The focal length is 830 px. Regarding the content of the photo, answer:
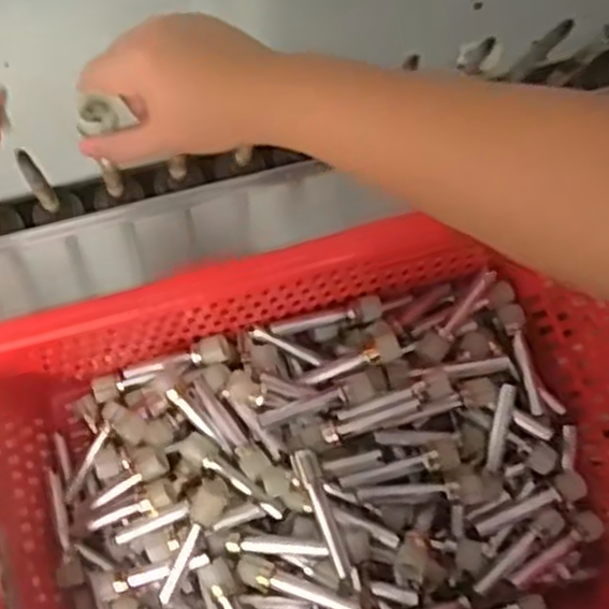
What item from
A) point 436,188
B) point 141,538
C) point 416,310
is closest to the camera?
point 436,188

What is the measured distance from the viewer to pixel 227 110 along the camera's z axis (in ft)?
1.476

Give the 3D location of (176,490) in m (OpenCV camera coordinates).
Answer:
(-0.107, 0.154, 0.687)

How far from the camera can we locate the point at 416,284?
0.739 meters

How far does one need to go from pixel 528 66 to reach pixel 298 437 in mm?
330

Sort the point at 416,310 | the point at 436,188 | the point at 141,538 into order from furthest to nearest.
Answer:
the point at 416,310 → the point at 141,538 → the point at 436,188

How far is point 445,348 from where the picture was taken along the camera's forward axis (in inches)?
28.45

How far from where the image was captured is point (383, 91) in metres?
0.420

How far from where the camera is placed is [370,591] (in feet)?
2.247

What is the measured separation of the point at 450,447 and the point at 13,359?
35.4 centimetres

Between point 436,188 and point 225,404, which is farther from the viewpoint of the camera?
point 225,404

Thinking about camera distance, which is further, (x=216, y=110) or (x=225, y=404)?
(x=225, y=404)

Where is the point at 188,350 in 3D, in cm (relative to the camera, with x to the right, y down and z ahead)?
(-10.1, 4.0, 70.9)

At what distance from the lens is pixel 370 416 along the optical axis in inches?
27.23

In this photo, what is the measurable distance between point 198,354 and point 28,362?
14.5 centimetres

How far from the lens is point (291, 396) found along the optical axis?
2.284 ft

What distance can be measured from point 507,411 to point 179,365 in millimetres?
270

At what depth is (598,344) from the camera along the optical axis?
2.313ft

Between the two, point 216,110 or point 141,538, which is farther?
point 141,538

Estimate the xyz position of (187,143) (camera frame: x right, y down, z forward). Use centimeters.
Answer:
(-6.6, -9.1, 45.9)

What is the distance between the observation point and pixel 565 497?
2.367ft

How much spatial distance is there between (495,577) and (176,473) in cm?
27.1

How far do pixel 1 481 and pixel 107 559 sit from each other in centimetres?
13.0
